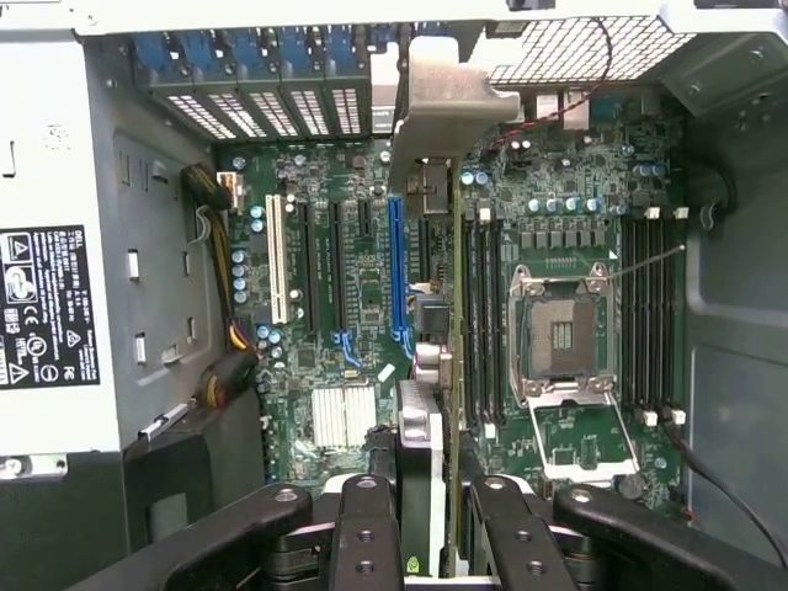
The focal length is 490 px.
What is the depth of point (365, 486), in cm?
10.8
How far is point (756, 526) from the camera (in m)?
0.289
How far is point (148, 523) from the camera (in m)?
0.210
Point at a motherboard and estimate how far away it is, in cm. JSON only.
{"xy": [570, 289], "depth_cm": 34.2}
